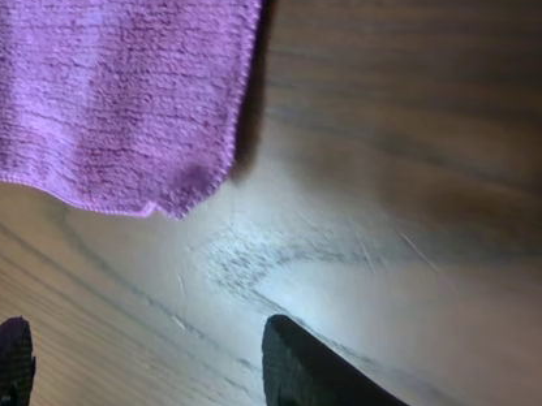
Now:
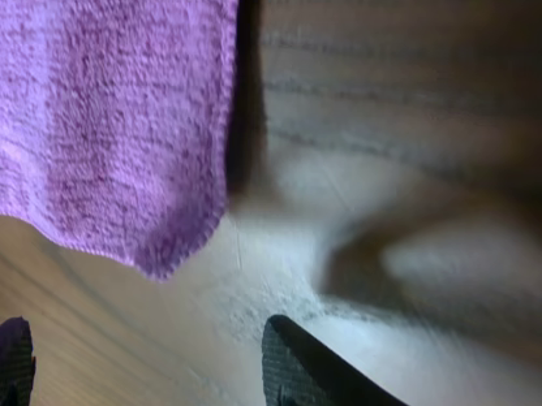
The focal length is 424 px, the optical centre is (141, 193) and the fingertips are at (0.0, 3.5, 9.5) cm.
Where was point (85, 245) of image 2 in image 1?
[100, 206]
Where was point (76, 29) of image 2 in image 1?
[129, 25]
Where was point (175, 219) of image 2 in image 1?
[186, 179]
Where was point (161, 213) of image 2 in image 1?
[174, 176]
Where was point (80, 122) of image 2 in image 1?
[116, 100]
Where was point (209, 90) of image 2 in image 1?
[229, 78]
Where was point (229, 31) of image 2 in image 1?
[249, 38]
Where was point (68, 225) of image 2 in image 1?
[88, 188]
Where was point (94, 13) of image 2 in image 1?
[145, 15]
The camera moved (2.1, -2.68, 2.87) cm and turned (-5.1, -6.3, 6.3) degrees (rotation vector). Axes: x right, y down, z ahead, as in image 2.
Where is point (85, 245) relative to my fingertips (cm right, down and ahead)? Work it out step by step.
In image 1: (100, 206)
Lens distortion: small
With the camera's turn undone = (100, 206) rotated by (5.1, 6.3, -6.3) degrees = (146, 170)
Disparity in y = 170 - 245 = -75 px
Pixels from centre = 170 - 193 = -23 px
Depth = (focal length * move down - pixels from centre * move ahead) / disparity = (424 * (-2.68) - (-23) * 2.87) / (-75) = (-1136.32 - (-66.01)) / (-75) = -1070.31 / (-75) = 14.3 cm
Right of the camera = (x - centre x) * depth / focal length = (85 - 141) * 14.3 / 424 = -1.9 cm
Down from the camera = (y - centre y) * depth / focal length = (245 - 193) * 14.3 / 424 = 1.8 cm
Offset = (right, down, depth) - fingertips = (-1.9, 1.8, 14.3) - (0.0, 3.5, 9.5) = (-1.9, -1.7, 4.8) cm
Is that point where the fingertips would close? no
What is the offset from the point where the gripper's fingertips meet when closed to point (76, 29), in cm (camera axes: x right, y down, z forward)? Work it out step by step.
In image 1: (129, 25)
Lens distortion: small
With the camera's turn undone = (129, 25) rotated by (5.1, 6.3, -6.3) degrees = (155, -21)
Disparity in x = 155 - 76 = 79 px
Pixels from centre = 155 - 141 = 14 px
Depth = (focal length * move right - pixels from centre * move ahead) / disparity = (424 * 2.1 - 14 * 2.87) / 79 = (890.4 - 40.18) / 79 = 850.22 / 79 = 10.8 cm
Right of the camera = (x - centre x) * depth / focal length = (76 - 141) * 10.8 / 424 = -1.7 cm
Down from the camera = (y - centre y) * depth / focal length = (29 - 193) * 10.8 / 424 = -4.2 cm
Offset = (right, down, depth) - fingertips = (-1.7, -4.2, 10.8) - (0.0, 3.5, 9.5) = (-1.7, -7.7, 1.3) cm
Is that point where the fingertips would close? no
